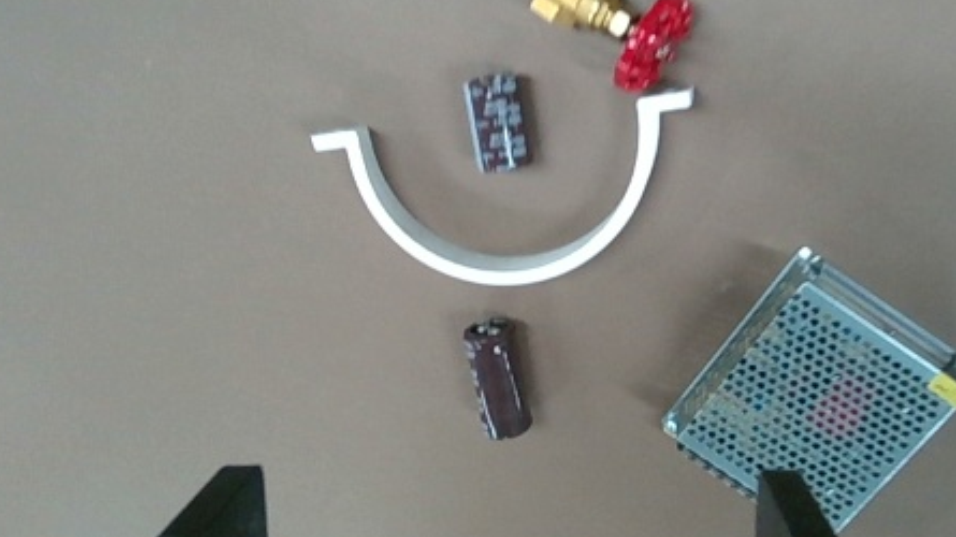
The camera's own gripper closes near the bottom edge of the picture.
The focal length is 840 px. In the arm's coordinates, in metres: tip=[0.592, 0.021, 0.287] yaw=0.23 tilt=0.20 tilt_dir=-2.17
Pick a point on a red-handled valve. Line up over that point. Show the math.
Red-handled valve: at (669, 20)
Spot straight below the gripper: (621, 205)
Error right in the image ≈ 0.024 m
Error up in the image ≈ 0.092 m
Image right, in the arm's axes = (cos(yaw), sin(yaw)) = (cos(0.23), sin(0.23)) = (0.974, 0.228)
Image up, in the arm's axes = (-sin(yaw), cos(yaw)) = (-0.228, 0.974)
Move = error right · image right + error up · image up = 0.024 · (0.974, 0.228) + 0.092 · (-0.228, 0.974) = (0.002, 0.095) m
New position = tip + move = (0.592, 0.021) + (0.002, 0.095) = (0.594, 0.116) m
Distance to move = √(0.002² + 0.095²) = 0.095 m
Lined up before the move (within 0.02 m)? 0.095 ≥ 0.02, so no
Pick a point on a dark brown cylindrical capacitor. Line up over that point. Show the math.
Dark brown cylindrical capacitor: at (493, 353)
Spot straight below the gripper: (621, 205)
Error right in the image ≈ -0.071 m
Error up in the image ≈ -0.084 m
Image right, in the arm's axes = (cos(yaw), sin(yaw)) = (cos(0.23), sin(0.23)) = (0.974, 0.228)
Image up, in the arm's axes = (-sin(yaw), cos(yaw)) = (-0.228, 0.974)
Move = error right · image right + error up · image up = -0.071 · (0.974, 0.228) + (-0.084) · (-0.228, 0.974) = (-0.050, -0.098) m
New position = tip + move = (0.592, 0.021) + (-0.050, -0.098) = (0.542, -0.077) m
Distance to move = √((-0.050)² + (-0.098)²) = 0.110 m
Lined up before the move (within 0.02 m)? 0.110 ≥ 0.02, so no
